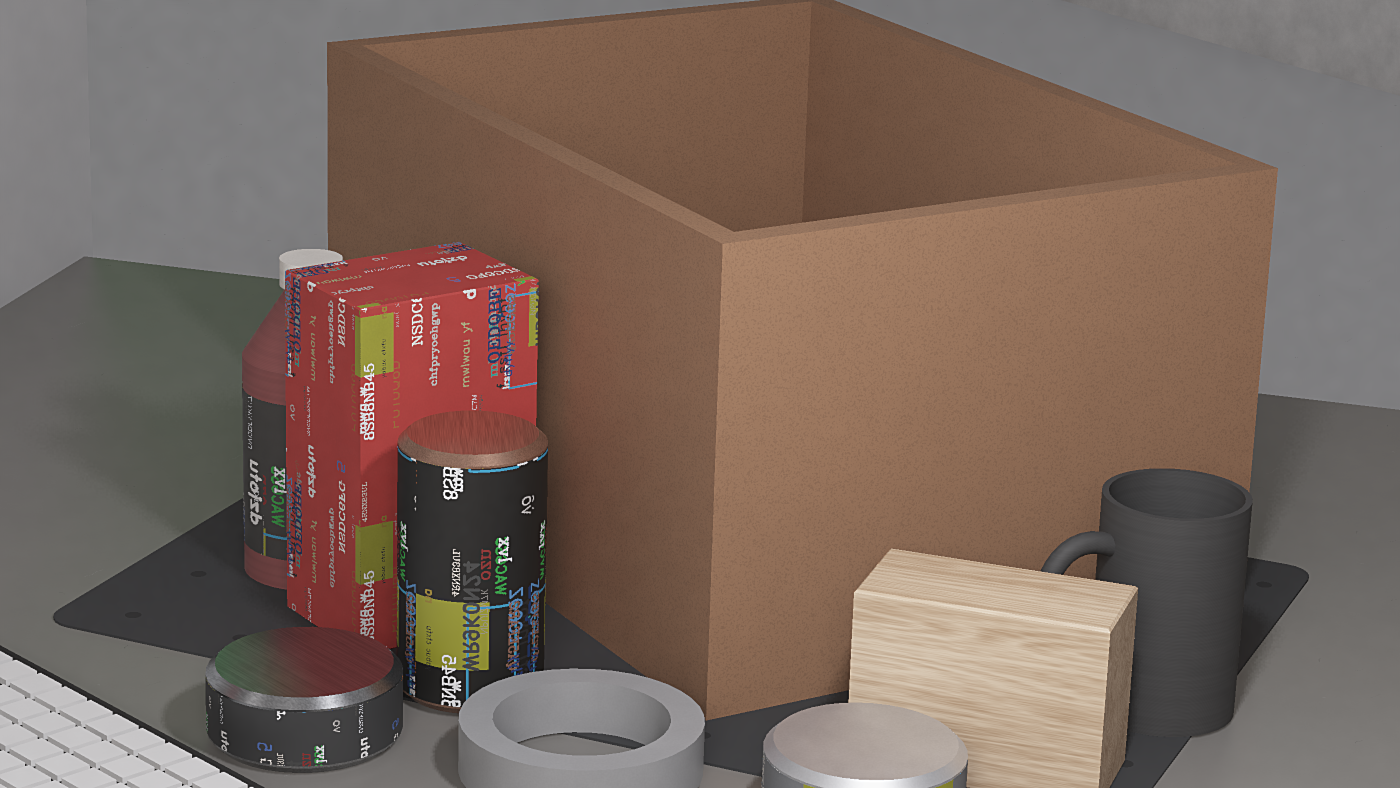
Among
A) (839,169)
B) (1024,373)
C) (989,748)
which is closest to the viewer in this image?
(989,748)

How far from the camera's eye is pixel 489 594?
1.515 m

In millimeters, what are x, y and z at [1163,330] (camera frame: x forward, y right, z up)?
(1607, 214, 29)

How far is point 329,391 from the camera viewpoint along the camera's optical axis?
157.5cm

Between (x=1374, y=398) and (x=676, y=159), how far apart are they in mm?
2321

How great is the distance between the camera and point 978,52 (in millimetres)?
5694

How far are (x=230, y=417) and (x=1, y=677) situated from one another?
0.400 m

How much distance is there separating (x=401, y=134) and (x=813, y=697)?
37.0 centimetres

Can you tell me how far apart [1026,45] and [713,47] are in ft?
12.837

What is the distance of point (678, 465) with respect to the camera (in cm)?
152.8

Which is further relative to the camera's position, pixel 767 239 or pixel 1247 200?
pixel 1247 200

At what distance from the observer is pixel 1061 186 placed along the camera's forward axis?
1740 mm

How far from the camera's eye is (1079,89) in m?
5.475

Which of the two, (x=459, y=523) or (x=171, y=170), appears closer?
(x=459, y=523)

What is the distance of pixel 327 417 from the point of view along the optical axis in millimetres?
1581

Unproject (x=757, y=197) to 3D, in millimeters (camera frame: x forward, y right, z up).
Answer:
(1940, 32, 110)

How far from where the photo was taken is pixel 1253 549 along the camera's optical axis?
1.761 metres

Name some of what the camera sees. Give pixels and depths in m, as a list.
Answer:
- mug (1178, 590): 1.514 m
